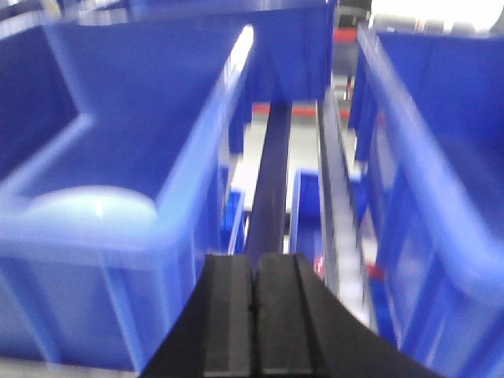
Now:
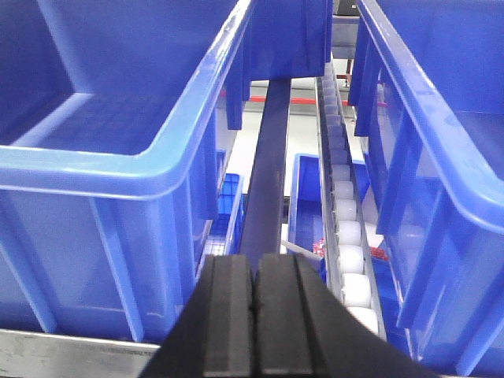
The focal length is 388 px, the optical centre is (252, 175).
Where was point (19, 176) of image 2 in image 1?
[33, 245]
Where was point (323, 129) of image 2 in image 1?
[323, 156]
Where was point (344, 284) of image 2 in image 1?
hidden
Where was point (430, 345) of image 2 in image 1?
out of view
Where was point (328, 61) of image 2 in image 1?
[329, 85]
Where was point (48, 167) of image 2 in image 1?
[61, 237]
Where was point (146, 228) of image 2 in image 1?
[152, 287]
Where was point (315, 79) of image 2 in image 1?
[315, 103]
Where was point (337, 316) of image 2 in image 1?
on the gripper
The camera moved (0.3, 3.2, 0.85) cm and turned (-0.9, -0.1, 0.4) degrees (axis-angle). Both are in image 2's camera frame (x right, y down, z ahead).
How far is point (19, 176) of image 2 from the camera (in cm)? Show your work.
Same point in image 1: (33, 245)
Lens distortion: small
With the camera's turn undone = (33, 245) rotated by (0.9, 0.1, -0.4) degrees = (35, 240)
Shift in y = 240 - 176 = 64 px
Pixels from centre = 240 - 175 = 65 px
Depth = (focal length · move down - pixels from centre · move ahead) / shift = (388 · 3.2 - 65 · 0.85) / 64 = (1241.6 - 55.25) / 64 = 1186.35 / 64 = 18.5 cm
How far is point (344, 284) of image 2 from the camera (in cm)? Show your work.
Same point in image 1: hidden, so can't triangulate
Depth ≈ 34.6 cm
